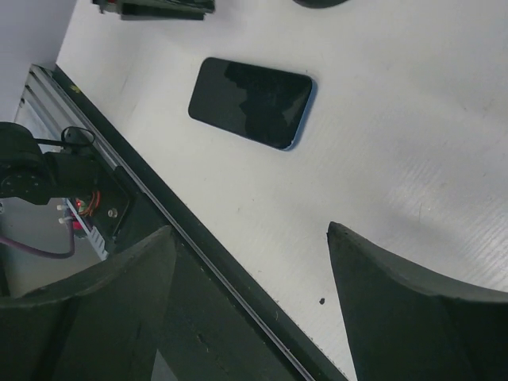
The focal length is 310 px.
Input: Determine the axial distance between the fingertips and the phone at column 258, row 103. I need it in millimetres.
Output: 181
